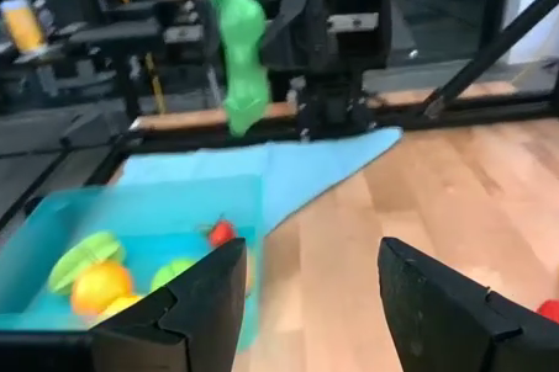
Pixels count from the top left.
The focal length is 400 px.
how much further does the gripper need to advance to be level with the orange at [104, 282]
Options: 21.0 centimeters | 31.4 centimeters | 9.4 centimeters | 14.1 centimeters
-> 21.0 centimeters
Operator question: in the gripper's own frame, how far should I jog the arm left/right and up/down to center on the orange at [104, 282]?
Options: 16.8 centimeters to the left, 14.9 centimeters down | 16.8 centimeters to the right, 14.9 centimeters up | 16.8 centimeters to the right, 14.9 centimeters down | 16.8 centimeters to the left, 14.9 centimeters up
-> 16.8 centimeters to the left, 14.9 centimeters down
